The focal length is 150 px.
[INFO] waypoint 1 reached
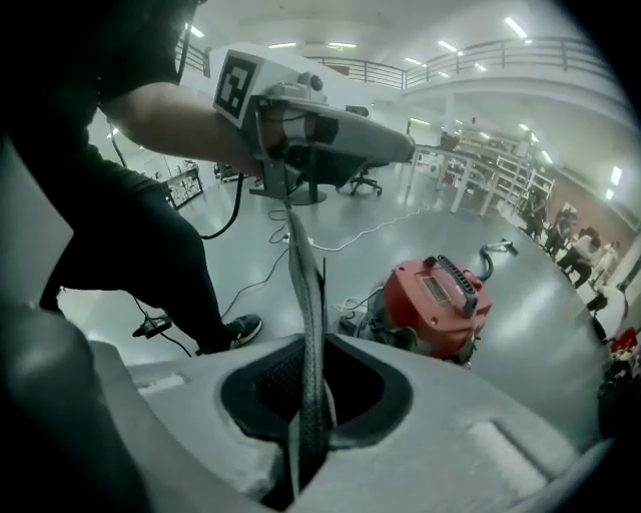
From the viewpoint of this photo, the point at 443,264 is 25 cm away.
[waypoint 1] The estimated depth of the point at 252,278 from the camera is 87 cm.
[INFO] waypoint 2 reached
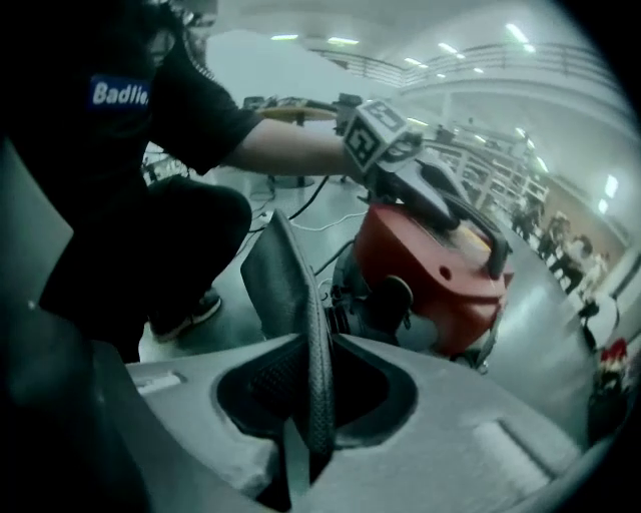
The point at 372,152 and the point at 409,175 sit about 6 cm from each other.
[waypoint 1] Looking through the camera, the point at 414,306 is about 23 cm away.
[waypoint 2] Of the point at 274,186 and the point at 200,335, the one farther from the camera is the point at 274,186.
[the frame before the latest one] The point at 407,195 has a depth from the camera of 194 cm.
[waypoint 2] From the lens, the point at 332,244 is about 82 cm away.
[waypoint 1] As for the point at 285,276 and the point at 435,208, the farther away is the point at 435,208.
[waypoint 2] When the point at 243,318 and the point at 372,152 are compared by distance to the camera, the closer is the point at 372,152.
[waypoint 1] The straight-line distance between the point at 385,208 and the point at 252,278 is 148 cm.
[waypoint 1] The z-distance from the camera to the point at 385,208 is 156 cm.
